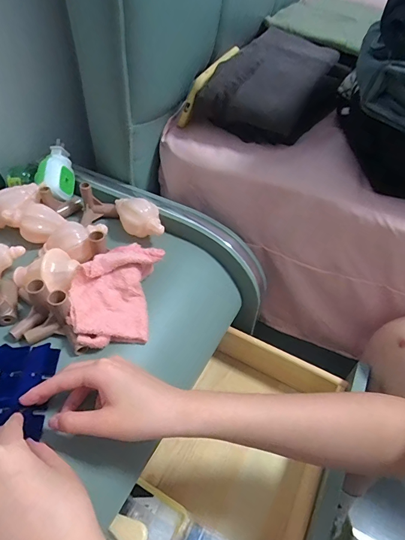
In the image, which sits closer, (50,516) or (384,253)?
(50,516)

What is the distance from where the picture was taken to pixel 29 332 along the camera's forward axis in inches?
14.74

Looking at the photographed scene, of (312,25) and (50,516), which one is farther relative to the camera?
(312,25)

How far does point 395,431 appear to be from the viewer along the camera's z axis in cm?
30.6

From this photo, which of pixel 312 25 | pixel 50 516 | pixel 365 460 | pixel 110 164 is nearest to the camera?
pixel 50 516

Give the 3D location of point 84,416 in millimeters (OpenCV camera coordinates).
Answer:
(-97, 120, 296)

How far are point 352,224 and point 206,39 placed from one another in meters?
0.362

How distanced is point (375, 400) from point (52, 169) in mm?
484

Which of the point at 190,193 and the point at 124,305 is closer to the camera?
the point at 124,305

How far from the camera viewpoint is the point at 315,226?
1.565 ft

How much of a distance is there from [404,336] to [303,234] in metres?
0.179

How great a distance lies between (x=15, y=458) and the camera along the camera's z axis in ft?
0.782

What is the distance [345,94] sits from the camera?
541mm

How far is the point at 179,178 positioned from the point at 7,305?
0.292 meters

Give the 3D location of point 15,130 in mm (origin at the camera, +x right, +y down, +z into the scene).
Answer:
(-286, -213, 553)

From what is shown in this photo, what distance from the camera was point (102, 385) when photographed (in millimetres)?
299

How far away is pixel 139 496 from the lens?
17.29 inches

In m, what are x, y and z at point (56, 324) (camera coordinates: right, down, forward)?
(-0.155, 0.057, 0.382)

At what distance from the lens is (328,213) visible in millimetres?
456

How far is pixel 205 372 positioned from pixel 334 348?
0.694 ft

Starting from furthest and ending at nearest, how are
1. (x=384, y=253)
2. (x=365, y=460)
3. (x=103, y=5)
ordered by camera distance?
(x=384, y=253) > (x=103, y=5) > (x=365, y=460)

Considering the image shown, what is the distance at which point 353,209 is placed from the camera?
0.439 metres

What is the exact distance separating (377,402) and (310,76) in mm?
420
